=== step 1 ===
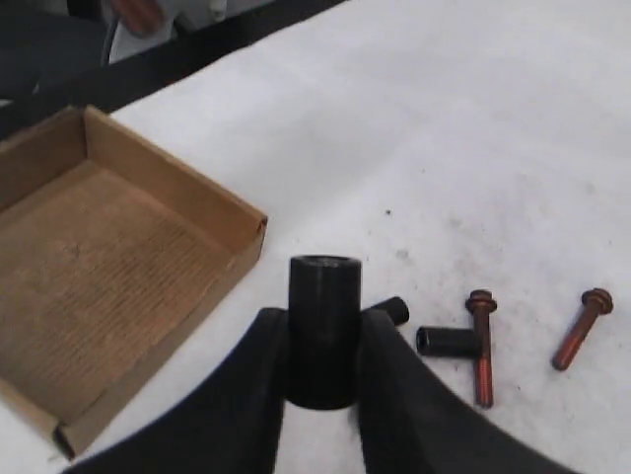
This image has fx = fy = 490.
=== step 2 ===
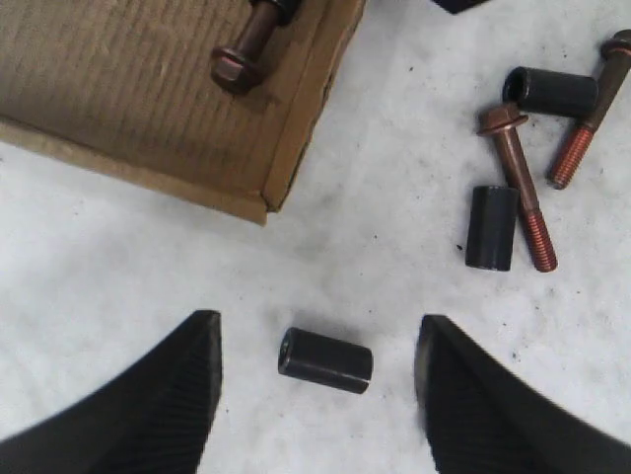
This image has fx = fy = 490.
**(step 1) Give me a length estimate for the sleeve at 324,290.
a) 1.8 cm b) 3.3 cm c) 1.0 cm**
b

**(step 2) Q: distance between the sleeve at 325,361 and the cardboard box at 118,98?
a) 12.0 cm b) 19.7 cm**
a

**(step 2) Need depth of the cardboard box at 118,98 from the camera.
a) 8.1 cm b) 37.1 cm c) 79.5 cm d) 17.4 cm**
d

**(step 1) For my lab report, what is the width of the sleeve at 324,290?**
1.5 cm

